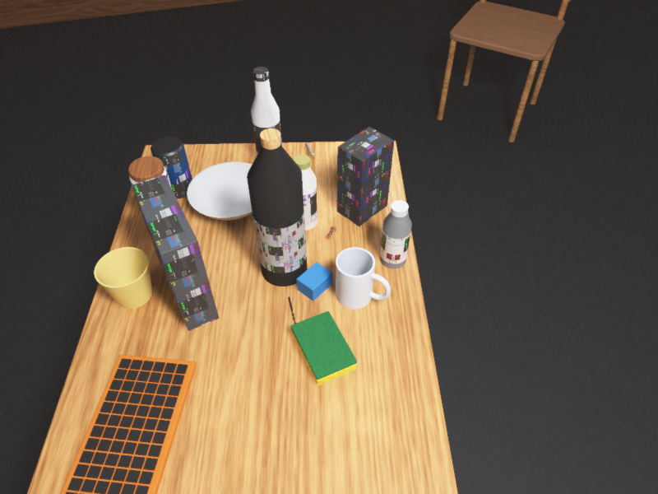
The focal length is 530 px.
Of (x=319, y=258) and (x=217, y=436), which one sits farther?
(x=319, y=258)

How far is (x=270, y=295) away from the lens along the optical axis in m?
0.975

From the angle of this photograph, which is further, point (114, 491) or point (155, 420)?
point (155, 420)

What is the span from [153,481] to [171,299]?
0.328 metres

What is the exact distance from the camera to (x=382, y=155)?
1.005 m

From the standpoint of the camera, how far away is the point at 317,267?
3.200 feet

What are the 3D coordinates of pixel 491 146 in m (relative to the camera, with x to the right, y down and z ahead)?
(0.799, -0.491, 2.606)

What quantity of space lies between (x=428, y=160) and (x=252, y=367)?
6.148 feet

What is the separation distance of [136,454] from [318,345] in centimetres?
31.5

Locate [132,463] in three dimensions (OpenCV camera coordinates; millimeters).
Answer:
(-280, 308, 756)

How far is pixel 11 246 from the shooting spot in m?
2.177

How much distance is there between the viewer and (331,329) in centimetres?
89.5

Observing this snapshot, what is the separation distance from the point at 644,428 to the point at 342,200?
1.294 meters

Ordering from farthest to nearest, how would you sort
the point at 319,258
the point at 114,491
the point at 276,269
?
1. the point at 319,258
2. the point at 276,269
3. the point at 114,491

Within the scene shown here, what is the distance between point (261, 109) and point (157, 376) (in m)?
0.572

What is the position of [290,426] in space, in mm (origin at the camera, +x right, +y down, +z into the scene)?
(-58, 273, 809)

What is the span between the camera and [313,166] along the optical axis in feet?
4.010

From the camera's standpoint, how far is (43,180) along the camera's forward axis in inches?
96.54

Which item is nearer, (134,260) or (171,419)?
(171,419)

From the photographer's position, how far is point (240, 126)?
2.730m

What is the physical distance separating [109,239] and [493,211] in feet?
5.354

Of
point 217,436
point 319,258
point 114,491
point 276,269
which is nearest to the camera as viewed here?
point 114,491

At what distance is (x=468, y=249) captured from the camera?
2157 millimetres
